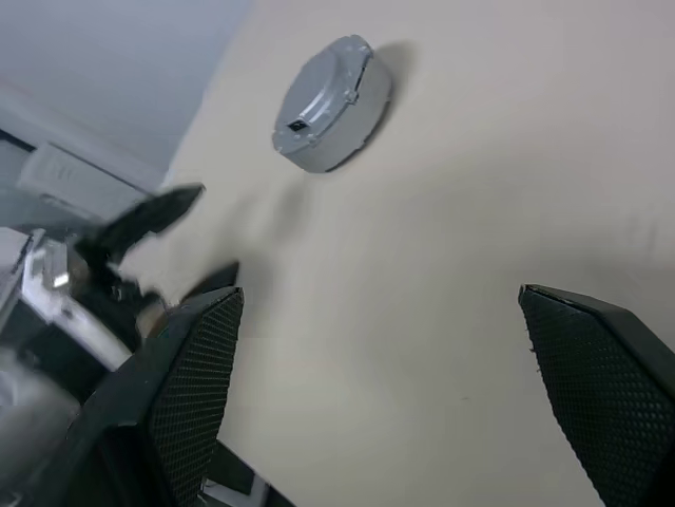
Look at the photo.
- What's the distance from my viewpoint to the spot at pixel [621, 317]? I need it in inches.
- ~2.9 inches
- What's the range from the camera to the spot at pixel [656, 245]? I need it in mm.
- ~131 millimeters
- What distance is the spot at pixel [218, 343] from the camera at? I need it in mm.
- ~84 millimeters
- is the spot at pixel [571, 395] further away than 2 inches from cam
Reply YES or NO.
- YES
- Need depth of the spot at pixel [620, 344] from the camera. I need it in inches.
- ~2.6 inches
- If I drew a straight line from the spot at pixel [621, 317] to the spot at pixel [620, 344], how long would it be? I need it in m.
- ~0.008 meters
